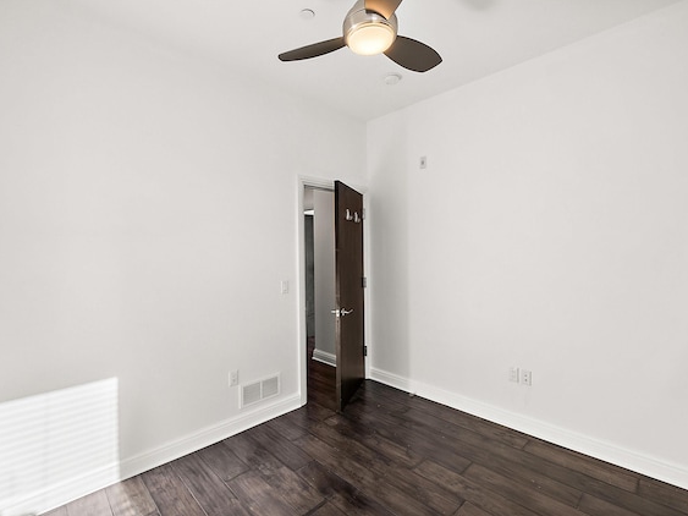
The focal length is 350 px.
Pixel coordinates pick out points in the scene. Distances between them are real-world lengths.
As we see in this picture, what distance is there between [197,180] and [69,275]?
104 centimetres

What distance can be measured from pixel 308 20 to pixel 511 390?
3157 mm

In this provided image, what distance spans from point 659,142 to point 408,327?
2.42m

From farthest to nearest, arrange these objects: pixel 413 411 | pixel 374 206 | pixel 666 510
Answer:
pixel 374 206 > pixel 413 411 > pixel 666 510

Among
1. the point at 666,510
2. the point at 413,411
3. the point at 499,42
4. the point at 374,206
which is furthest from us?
the point at 374,206

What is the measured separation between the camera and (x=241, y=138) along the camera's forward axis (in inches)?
113

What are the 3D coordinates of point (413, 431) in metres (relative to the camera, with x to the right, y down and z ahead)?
(0.56, 1.41, 2.83)

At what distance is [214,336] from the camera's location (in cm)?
268

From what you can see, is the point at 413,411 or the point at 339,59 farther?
the point at 413,411

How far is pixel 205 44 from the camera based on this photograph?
2.47 m

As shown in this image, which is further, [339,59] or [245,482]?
[339,59]

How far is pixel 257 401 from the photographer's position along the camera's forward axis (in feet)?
9.65

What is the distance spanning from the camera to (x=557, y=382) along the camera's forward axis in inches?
106

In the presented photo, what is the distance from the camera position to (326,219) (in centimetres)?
460

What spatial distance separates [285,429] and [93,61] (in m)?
2.94

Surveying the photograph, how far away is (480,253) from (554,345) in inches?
35.9

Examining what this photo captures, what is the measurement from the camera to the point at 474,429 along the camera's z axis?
9.40 ft

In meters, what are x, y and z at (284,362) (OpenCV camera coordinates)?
(-0.55, 0.95, 3.14)

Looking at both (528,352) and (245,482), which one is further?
(528,352)

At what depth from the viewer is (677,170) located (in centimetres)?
220

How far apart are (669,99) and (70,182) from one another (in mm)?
3727

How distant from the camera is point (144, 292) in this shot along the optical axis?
2.33 meters

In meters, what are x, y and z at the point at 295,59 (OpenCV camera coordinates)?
(-0.28, -1.12, 1.95)
